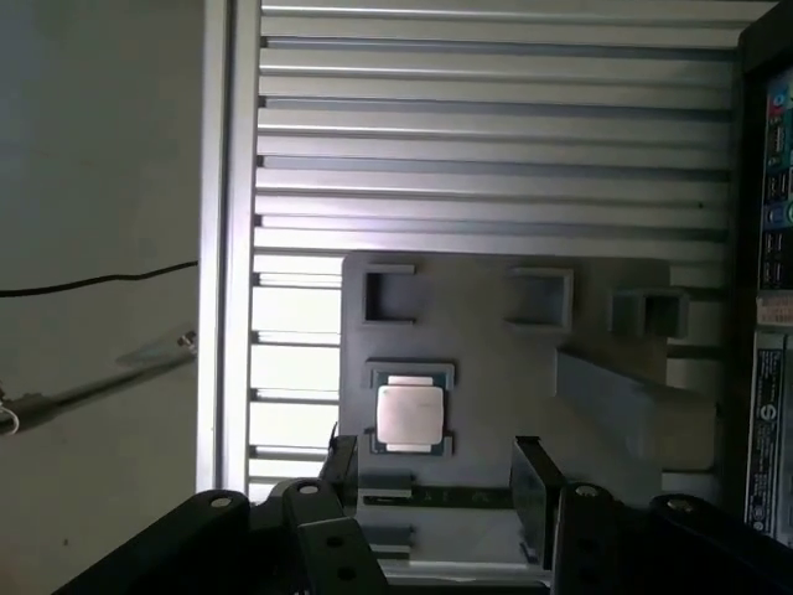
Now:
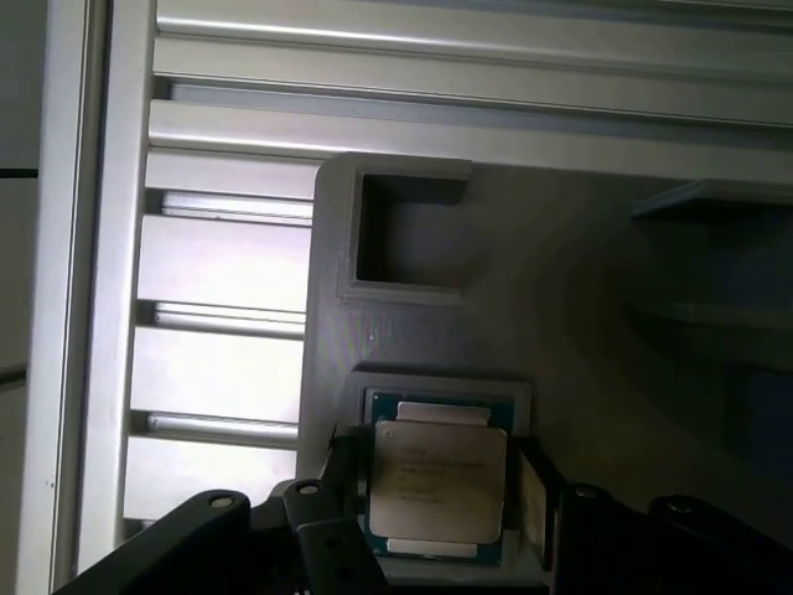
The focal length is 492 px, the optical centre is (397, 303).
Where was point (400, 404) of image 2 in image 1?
[390, 377]
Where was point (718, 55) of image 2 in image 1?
[547, 188]
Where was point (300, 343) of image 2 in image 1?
[338, 349]
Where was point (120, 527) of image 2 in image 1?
[247, 449]
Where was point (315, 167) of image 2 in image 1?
[341, 258]
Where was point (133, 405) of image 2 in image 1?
[252, 386]
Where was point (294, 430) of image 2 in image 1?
[337, 395]
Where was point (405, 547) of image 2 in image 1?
[396, 448]
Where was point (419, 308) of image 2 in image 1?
[397, 328]
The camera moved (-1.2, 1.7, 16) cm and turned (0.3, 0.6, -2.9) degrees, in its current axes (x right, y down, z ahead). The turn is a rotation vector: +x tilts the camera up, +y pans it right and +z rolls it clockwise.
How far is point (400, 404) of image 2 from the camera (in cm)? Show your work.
In image 1: (390, 377)
Lens distortion: small
Corrected for the turn = (390, 377) rotated by (-0.3, -0.6, 2.9) degrees = (381, 379)
Shift in y = 379 - 404 = -25 px
Pixels from centre = 379 - 303 = 76 px
Depth = (focal length * move down - pixels from centre * move ahead) / shift = (492 * 1.7 - 76 * 16) / (-25) = (836.4 - 1216) / (-25) = -379.6 / (-25) = 15.2 cm
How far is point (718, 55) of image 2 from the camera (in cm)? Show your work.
In image 1: (547, 188)
Lens distortion: small
Corrected for the turn = (547, 188) rotated by (-0.3, -0.6, 2.9) degrees = (547, 199)
Shift in x = 547 - 718 = -171 px
Pixels from centre = 547 - 397 = 150 px
Depth = (focal length * move right - pixels from centre * move ahead) / shift = (492 * (-1.2) - 150 * 16) / (-171) = (-590.4 - 2400) / (-171) = -2990.4 / (-171) = 17.5 cm
